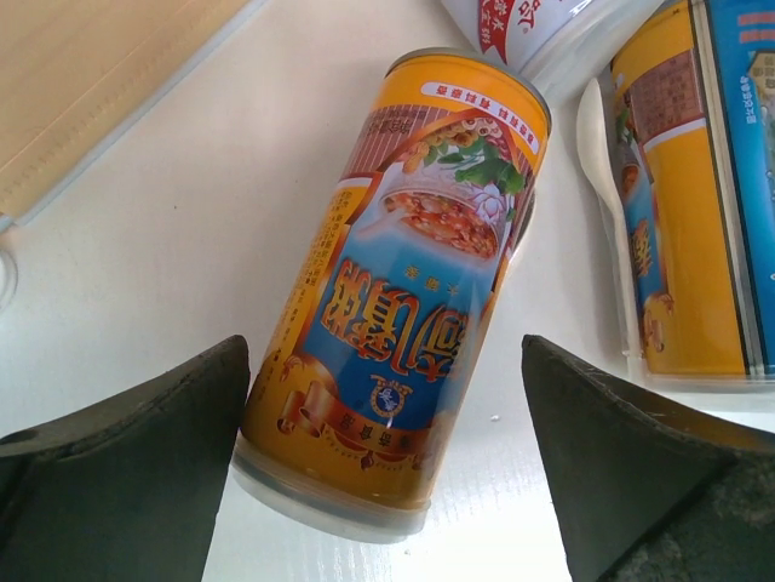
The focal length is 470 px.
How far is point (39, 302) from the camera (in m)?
0.18
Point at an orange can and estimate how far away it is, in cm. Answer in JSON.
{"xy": [400, 278], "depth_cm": 13.0}
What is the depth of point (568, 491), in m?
0.11
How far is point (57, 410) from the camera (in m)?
0.18
